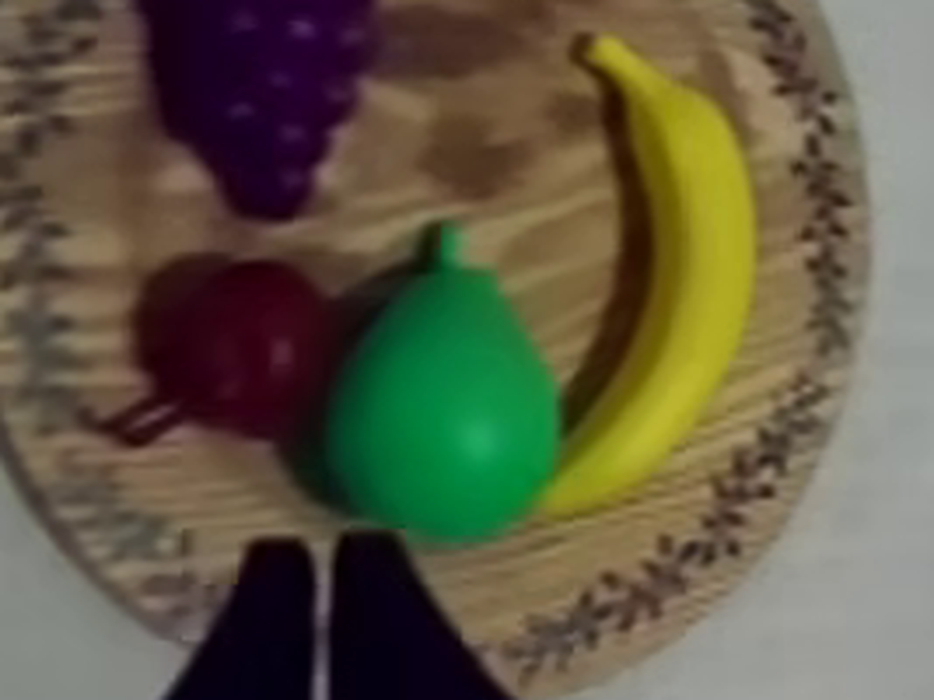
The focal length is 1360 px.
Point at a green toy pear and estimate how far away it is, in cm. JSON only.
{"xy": [446, 411], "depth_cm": 37.4}
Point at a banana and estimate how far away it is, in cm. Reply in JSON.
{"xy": [631, 428], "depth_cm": 41.8}
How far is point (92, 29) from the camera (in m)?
0.399
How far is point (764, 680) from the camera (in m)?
0.457
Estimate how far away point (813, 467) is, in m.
0.456
